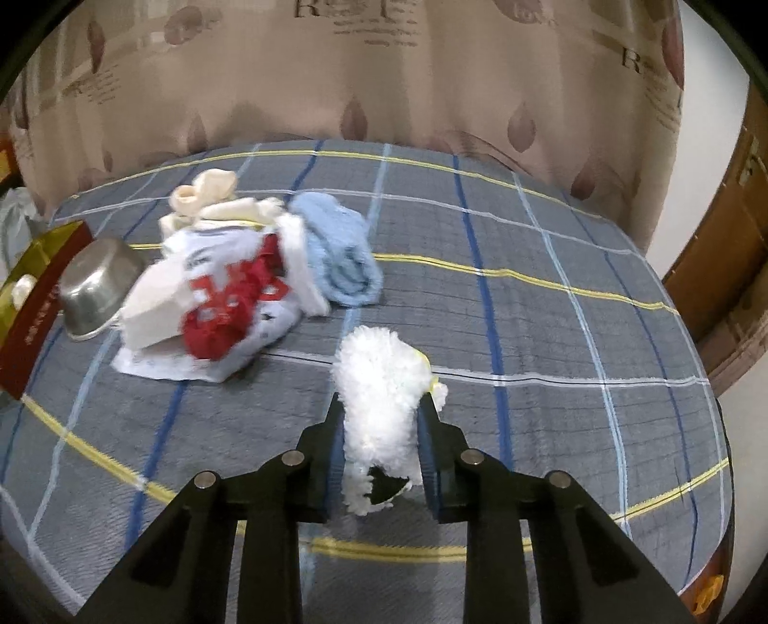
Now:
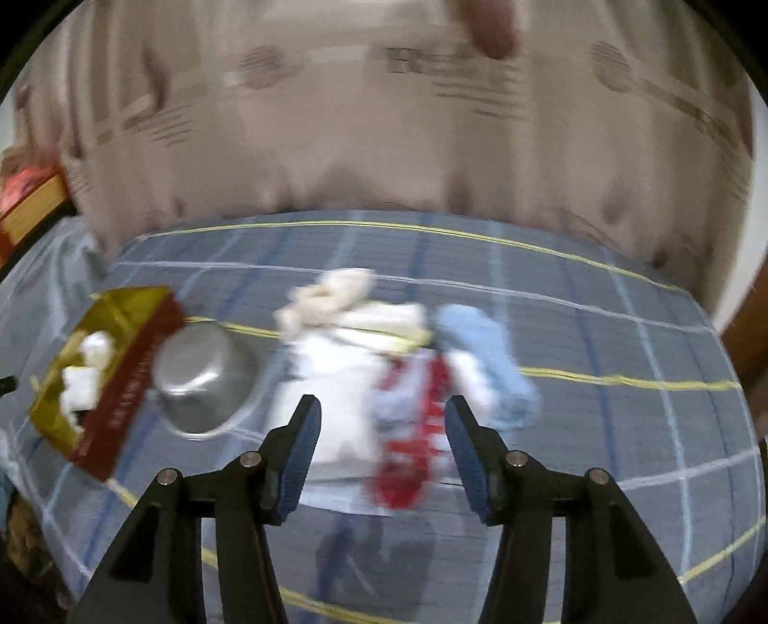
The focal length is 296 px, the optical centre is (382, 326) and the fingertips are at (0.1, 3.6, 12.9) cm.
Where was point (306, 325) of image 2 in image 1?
[179, 225]
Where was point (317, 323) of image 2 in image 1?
[187, 221]
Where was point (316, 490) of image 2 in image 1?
[157, 363]
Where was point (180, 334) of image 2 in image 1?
[82, 250]
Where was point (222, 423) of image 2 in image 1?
[106, 320]
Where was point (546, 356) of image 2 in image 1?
[418, 246]
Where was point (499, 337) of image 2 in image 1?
[355, 221]
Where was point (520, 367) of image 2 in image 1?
[383, 253]
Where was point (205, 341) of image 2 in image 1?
[99, 251]
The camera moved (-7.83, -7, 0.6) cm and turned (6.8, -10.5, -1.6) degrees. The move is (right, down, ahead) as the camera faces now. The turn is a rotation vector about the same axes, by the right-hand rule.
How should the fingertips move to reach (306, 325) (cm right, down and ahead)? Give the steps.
In image 1: (179, 225)
Lens distortion: too large to triangulate
Depth by eye ≈ 25.4 cm
Right of the camera ≈ -6.7 cm
Down from the camera ≈ 0.0 cm
Offset = (right, down, depth) − fingertips = (-6.7, 0.0, 25.4) − (0.1, 3.6, 12.9) = (-6.8, -3.6, 12.5) cm
Would the fingertips close on that exact spot? no
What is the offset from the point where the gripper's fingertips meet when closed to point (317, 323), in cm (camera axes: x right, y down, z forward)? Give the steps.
In image 1: (187, 221)
Lens distortion: too large to triangulate
Depth by eye ≈ 24.3 cm
Right of the camera = (x − centre x) × depth / focal length = (317 − 382) × 24.3 / 296 = -5.3 cm
Down from the camera = (y − centre y) × depth / focal length = (323 − 326) × 24.3 / 296 = -0.2 cm
Offset = (right, down, depth) − fingertips = (-5.3, -0.2, 24.3) − (0.1, 3.6, 12.9) = (-5.4, -3.8, 11.4) cm
Would the fingertips close on that exact spot? no
